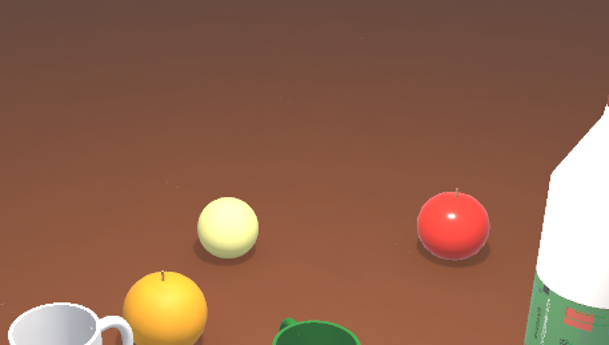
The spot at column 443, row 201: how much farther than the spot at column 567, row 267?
0.316 meters
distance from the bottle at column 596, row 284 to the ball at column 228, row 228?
0.415 meters
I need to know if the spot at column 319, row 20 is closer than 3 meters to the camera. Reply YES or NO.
YES
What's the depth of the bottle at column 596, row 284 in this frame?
0.717 meters
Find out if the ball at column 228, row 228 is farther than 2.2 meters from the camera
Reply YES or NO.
NO
